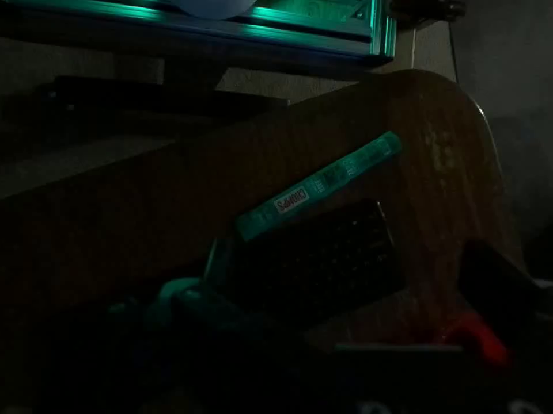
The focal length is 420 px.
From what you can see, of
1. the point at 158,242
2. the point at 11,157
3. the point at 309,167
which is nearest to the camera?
the point at 158,242

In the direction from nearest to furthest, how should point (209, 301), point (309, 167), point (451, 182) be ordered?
point (209, 301) < point (309, 167) < point (451, 182)

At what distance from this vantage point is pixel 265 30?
1.819ft

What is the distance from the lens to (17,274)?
492 mm

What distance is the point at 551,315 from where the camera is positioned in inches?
4.01

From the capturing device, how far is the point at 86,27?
0.499 metres

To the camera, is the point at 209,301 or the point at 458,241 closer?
the point at 209,301

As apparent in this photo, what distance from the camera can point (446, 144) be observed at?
0.632 m

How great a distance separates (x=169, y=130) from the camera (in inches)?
50.06

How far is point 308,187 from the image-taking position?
0.573 meters

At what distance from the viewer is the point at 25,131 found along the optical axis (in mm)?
1169

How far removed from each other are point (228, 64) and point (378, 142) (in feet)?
0.805

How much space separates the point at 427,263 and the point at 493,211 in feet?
0.451

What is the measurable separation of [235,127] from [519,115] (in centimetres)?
141.1

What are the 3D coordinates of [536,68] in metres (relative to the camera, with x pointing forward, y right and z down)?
(1.581, 0.954, -0.509)

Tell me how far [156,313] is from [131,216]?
1.430 ft

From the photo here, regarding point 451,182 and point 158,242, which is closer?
point 158,242

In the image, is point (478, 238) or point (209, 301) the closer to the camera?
point (209, 301)

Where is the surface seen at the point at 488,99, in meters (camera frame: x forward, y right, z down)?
(1.544, 0.763, -0.387)

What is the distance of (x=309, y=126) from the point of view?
579mm

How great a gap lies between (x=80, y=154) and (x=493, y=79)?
1.420 metres

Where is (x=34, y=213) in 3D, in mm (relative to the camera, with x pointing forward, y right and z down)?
(494, -287, 8)

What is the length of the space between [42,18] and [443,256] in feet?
2.010
